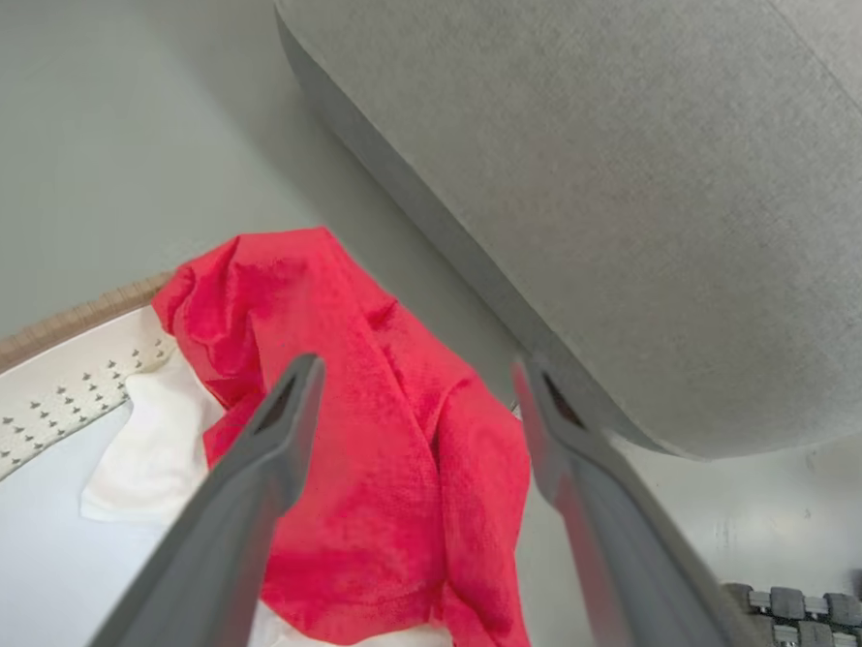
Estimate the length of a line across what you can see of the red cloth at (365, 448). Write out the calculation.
Actual size ≈ 17.6 cm
Edge pixels: (282, 233), (433, 621)
Apparent size = sqrt((433 - 282)^2 + (621 - 233)^2) = 416 px
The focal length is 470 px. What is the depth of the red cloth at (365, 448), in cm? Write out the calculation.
Depth = focal length * actual size / apparent size = 470 * 17.6 / 416 = 19.9 cm
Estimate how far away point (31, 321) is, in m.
0.31
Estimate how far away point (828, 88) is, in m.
0.22
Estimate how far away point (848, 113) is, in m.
0.22
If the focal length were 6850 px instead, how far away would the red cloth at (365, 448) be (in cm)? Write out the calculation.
Depth = focal length * actual size / apparent size = 6850 * 17.6 / 416 = 289.8 cm
